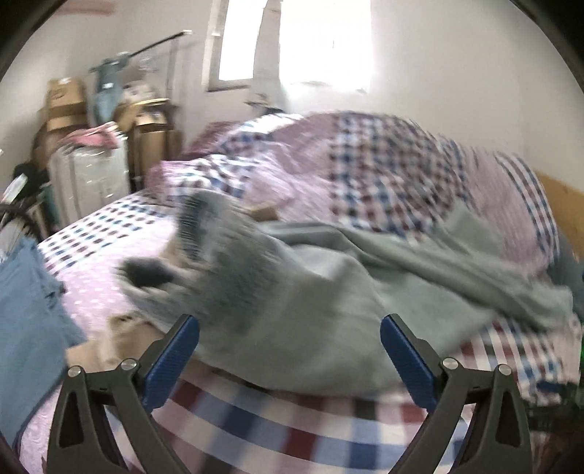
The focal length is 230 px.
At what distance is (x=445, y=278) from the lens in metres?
0.246

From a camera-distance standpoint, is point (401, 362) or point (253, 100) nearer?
point (401, 362)

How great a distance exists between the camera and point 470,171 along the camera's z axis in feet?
1.913

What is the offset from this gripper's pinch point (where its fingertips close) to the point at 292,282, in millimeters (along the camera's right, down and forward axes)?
(4, -14, 26)

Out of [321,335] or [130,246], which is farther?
[130,246]

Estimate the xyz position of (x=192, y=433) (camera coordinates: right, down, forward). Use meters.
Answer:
(-0.067, 0.127, 0.110)

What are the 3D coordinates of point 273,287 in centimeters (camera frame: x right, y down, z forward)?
(-0.9, 2.4, 15.4)

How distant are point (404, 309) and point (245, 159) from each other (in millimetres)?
578

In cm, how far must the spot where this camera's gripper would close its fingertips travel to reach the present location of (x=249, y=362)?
5.4

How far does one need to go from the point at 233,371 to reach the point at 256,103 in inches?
46.32

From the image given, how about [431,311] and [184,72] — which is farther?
[184,72]

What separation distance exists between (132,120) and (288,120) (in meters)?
0.902

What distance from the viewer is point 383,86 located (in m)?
0.861

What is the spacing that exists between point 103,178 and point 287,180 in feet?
3.110

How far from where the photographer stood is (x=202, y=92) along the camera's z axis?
1090 millimetres

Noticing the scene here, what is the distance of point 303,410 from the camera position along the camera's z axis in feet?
0.461

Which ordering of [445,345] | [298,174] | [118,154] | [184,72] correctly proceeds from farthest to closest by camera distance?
[184,72]
[118,154]
[298,174]
[445,345]

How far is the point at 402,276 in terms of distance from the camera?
264 mm

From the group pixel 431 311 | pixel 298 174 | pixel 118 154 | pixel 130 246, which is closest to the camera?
pixel 431 311

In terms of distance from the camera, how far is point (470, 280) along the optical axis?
235mm

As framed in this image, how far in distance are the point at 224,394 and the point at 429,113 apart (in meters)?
1.374

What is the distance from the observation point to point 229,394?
0.477 feet

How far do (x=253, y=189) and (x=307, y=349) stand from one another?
0.457m

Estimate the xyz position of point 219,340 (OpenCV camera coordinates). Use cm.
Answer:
(-4.8, 6.2, 14.6)

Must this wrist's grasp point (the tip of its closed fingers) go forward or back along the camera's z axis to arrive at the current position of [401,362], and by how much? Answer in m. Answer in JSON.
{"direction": "back", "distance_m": 0.049}

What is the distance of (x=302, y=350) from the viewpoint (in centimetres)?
15.0

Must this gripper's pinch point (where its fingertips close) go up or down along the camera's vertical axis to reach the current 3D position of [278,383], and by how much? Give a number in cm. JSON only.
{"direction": "down", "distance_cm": 6.1}
